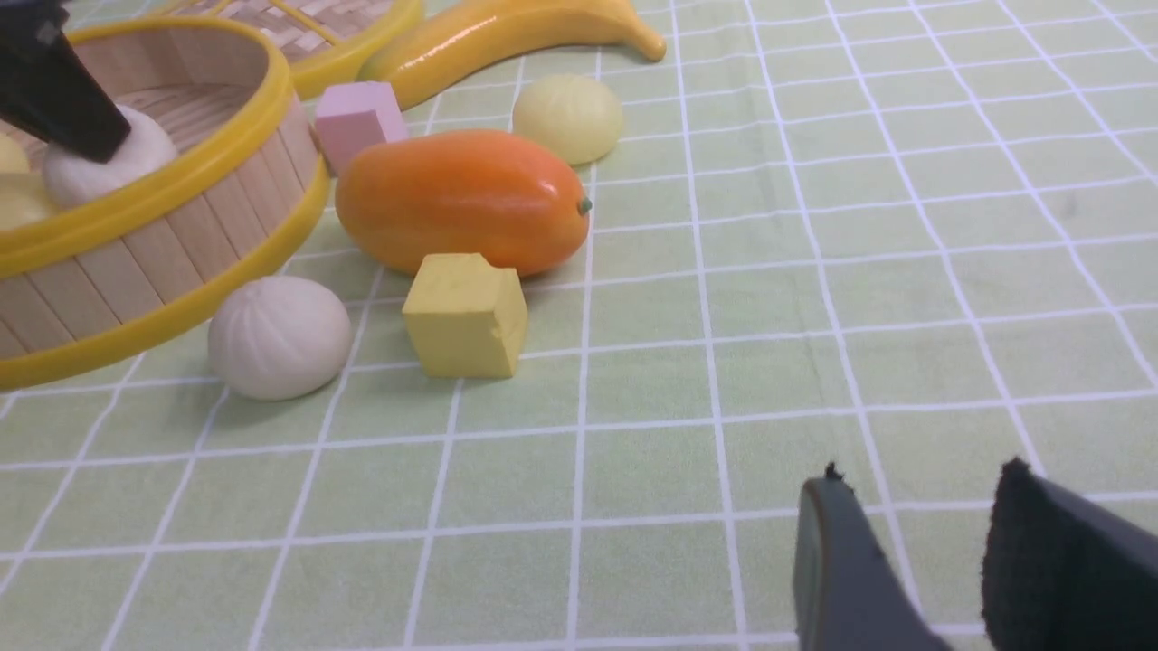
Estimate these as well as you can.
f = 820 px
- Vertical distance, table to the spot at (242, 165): 5.3cm
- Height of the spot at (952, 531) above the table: 0.0cm
